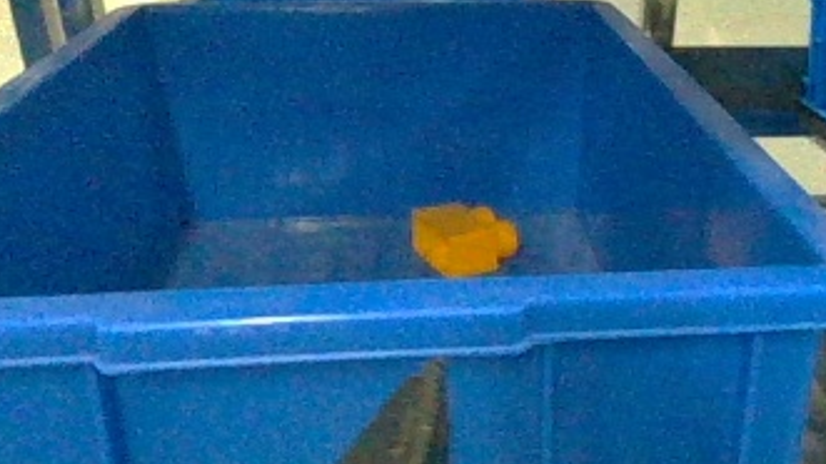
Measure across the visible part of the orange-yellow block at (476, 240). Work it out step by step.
Physical span ≈ 7.6 cm
Edges: (413, 240), (520, 240)
Apparent span = 520 - 413 = 107 px
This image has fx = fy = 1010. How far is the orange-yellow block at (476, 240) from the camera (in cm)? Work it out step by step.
Depth = focal length × physical span / apparent span = 1010 × 7.6 / 107 = 71.7 cm
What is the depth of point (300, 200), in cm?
76.6
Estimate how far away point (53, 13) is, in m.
1.090
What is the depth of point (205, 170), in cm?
75.2
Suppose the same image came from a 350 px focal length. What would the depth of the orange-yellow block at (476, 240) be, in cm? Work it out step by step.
Depth = focal length × physical span / apparent span = 350 × 7.6 / 107 = 24.9 cm
